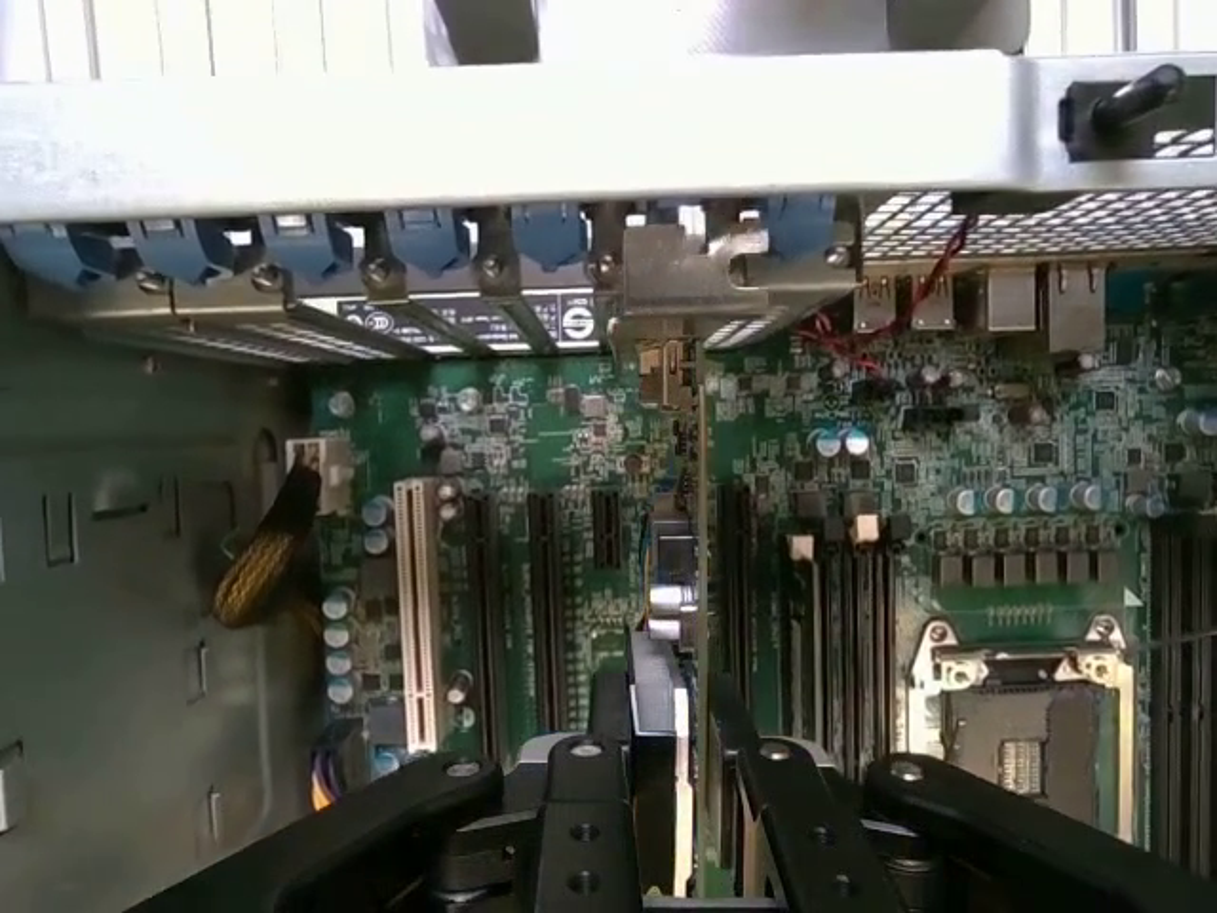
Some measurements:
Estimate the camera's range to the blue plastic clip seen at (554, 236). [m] ~0.122 m.
